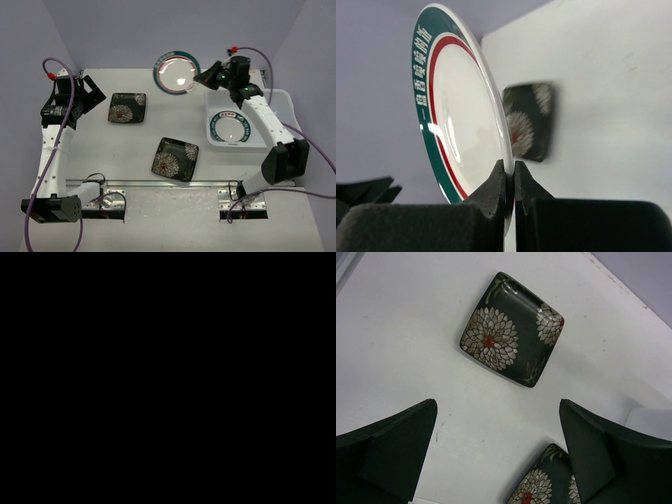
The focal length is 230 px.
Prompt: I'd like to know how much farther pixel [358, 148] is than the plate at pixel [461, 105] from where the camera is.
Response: ~0.467 metres

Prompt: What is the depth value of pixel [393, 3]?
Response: ~0.695 metres

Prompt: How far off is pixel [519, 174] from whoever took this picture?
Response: ~0.112 metres

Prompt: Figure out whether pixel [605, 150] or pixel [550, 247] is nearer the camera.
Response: pixel [550, 247]

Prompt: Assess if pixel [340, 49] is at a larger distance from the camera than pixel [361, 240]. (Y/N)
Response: Y

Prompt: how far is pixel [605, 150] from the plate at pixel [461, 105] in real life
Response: ~0.311 metres

